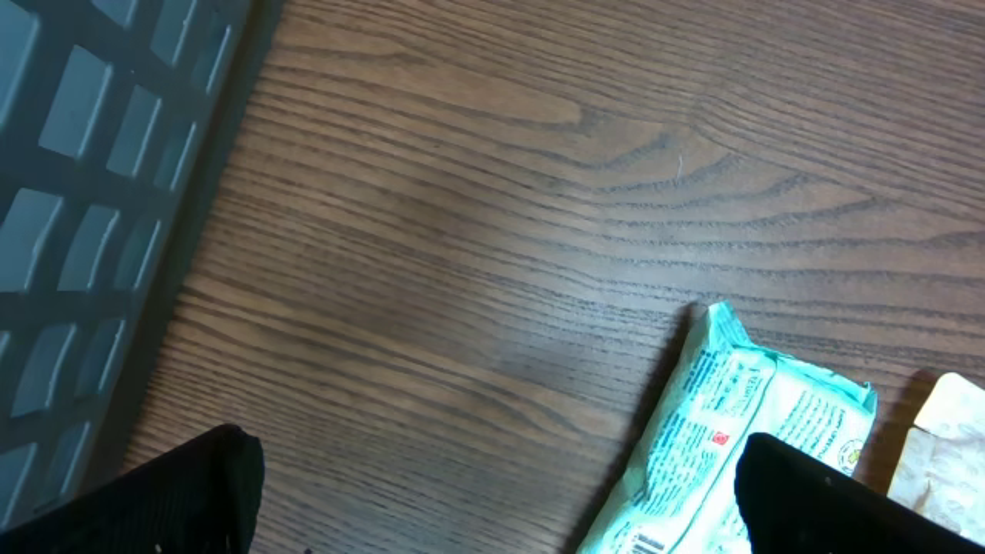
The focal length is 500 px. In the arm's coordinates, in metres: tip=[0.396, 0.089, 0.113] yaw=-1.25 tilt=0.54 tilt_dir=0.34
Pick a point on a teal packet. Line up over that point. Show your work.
Teal packet: pixel (744, 391)
Spot straight below the gripper: (495, 380)
Gap right in the image ≈ 0.090 m
Gap up in the image ≈ -0.001 m
Image right, in the arm's axes = (cos(yaw), sin(yaw)) = (cos(-1.25), sin(-1.25)) = (0.315, -0.949)
Image up, in the arm's axes = (-sin(yaw), cos(yaw)) = (0.949, 0.315)
Move = gap right × image right + gap up × image up = 0.090 × (0.315, -0.949) + (-0.001) × (0.949, 0.315) = (0.027, -0.086) m
Target = tip + move = (0.396, 0.089) + (0.027, -0.086) = (0.423, 0.003) m
Length of the move = √(0.027² + (-0.086)²) = 0.090 m
Already lined up (within 0.02 m)? 0.090 ≥ 0.02, so no
